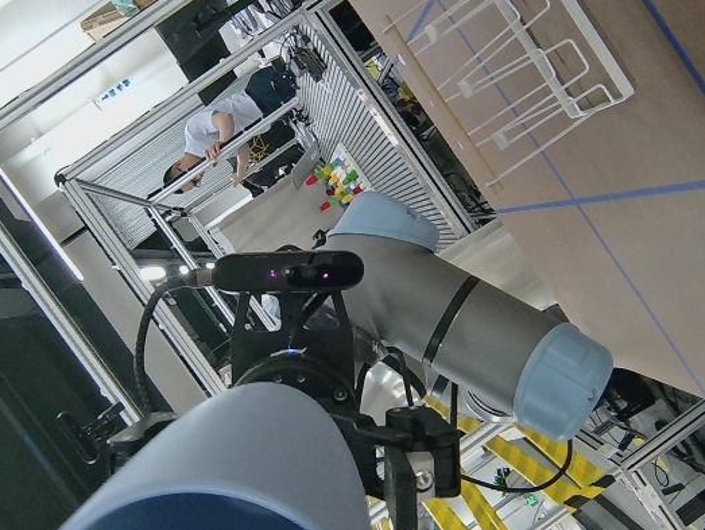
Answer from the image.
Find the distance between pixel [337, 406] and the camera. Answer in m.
The depth is 0.355 meters.
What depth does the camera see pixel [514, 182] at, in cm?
Maybe 120.2 centimeters.
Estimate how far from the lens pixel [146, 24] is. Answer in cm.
Its depth is about 131.8 centimeters.
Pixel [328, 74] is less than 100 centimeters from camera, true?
no
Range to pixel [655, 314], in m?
Approximately 1.043 meters.
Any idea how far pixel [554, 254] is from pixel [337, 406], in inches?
That's roughly 39.7 inches.
